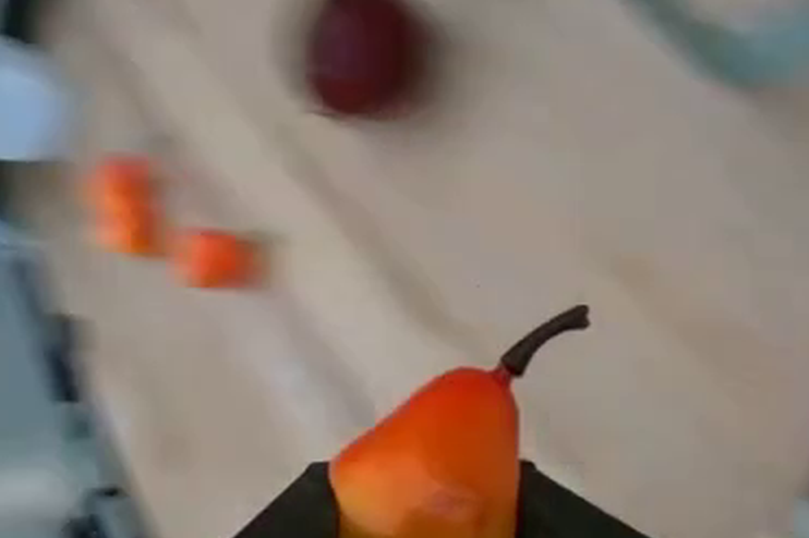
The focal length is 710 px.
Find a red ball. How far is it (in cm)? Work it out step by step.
Position in the image: (367, 40)
Endpoints: (307, 42), (427, 50)
Size in pixels = √((427 − 307)² + (50 − 42)²) = 120 px
True size ≈ 4.0 cm
Depth = focal length × true size ÷ size in pixels = 710 × 4.0 ÷ 120 = 23.7 cm
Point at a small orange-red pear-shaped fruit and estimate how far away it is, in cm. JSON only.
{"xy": [424, 475], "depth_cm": 9.1}
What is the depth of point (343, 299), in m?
0.286
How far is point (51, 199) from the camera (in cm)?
52.8
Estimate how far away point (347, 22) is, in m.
0.229
